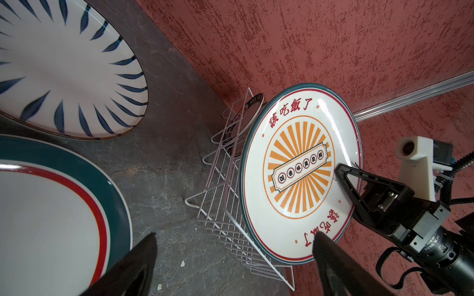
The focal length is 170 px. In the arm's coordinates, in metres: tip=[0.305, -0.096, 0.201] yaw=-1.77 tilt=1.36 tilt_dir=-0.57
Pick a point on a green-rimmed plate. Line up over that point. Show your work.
Green-rimmed plate: pixel (66, 223)
Going straight down, the gripper lands at: (74, 265)
Offset right in the picture ~ -0.024 m
Offset up in the picture ~ 0.031 m
Picture right, in the arm's axes = (cos(yaw), sin(yaw)) = (cos(-1.77), sin(-1.77)) = (-0.198, -0.980)
Picture up, in the arm's axes = (-sin(yaw), cos(yaw)) = (0.980, -0.198)
Move = offset right * picture right + offset up * picture up = -0.024 * (-0.198, -0.980) + 0.031 * (0.980, -0.198) = (0.035, 0.017) m
New position = tip + move = (0.305, -0.096) + (0.035, 0.017) = (0.340, -0.079) m
Length of the move = sqrt(0.035**2 + 0.017**2) = 0.039 m
Lined up before the move (within 0.02 m)? 0.039 >= 0.02, so no
